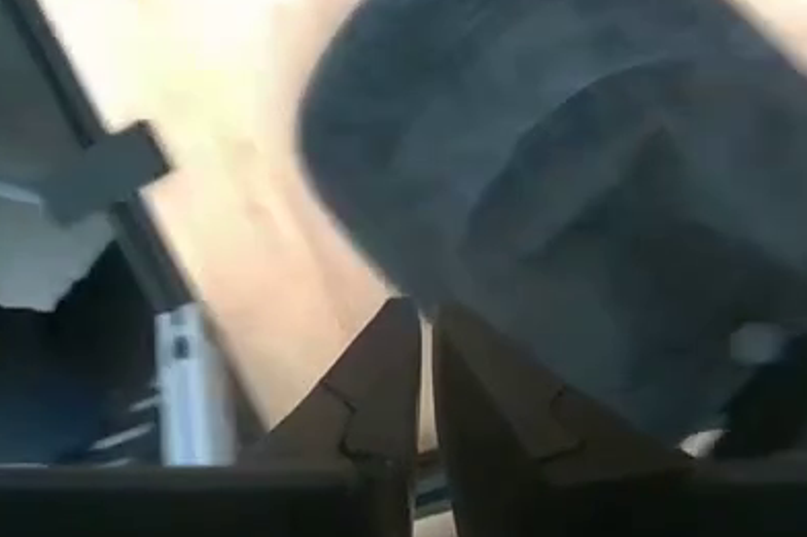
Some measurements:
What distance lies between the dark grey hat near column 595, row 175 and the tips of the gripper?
14.0 cm.
